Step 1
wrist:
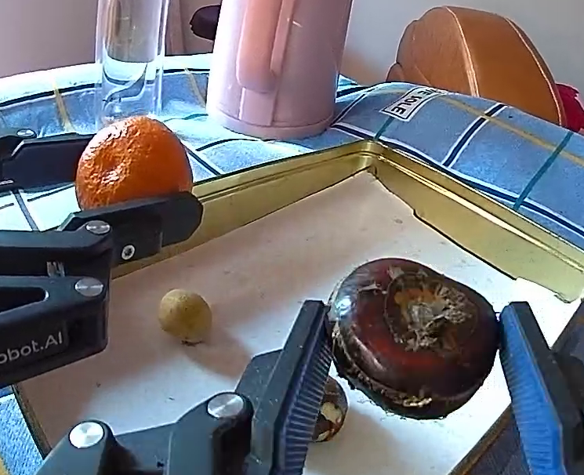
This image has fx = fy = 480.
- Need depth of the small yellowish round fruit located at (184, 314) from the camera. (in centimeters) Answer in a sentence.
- In camera coordinates, the small yellowish round fruit located at (184, 314) has a depth of 22.1 cm.
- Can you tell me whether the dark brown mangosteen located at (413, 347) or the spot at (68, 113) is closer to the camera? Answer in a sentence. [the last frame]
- When the dark brown mangosteen located at (413, 347) and the spot at (68, 113) are compared by distance to the camera, the closer is the dark brown mangosteen located at (413, 347).
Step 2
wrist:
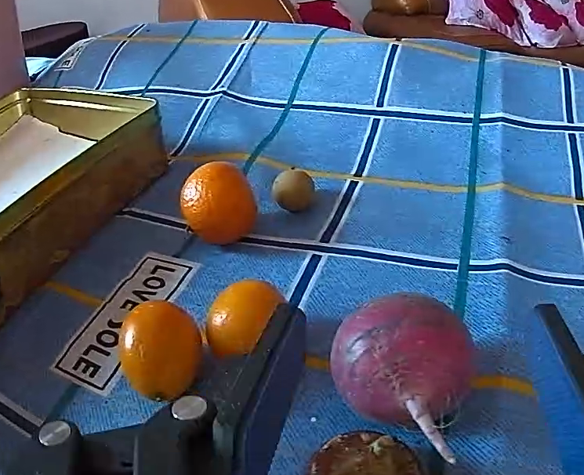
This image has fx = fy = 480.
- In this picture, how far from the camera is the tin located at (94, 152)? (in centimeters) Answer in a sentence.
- The tin located at (94, 152) lies at roughly 28.1 cm from the camera.
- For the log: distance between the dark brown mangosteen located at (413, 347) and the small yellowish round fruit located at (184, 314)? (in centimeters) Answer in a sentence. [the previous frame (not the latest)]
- distance from the dark brown mangosteen located at (413, 347) to the small yellowish round fruit located at (184, 314) is roughly 14.4 cm
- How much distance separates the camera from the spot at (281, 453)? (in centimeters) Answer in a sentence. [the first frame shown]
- The camera is separated from the spot at (281, 453) by 7.5 cm.
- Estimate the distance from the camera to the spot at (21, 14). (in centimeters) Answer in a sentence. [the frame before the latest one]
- The spot at (21, 14) has a depth from the camera of 130.2 cm.
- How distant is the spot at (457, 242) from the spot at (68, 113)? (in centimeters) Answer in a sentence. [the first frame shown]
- The direct distance between the spot at (68, 113) and the spot at (457, 242) works out to 37.5 cm.
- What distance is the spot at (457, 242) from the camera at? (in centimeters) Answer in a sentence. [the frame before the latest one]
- The camera sees the spot at (457, 242) at a depth of 32.3 cm.
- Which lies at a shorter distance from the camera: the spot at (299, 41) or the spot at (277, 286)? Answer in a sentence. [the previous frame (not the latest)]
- Of the spot at (299, 41) and the spot at (277, 286), the one in front from the camera's view is the spot at (277, 286).
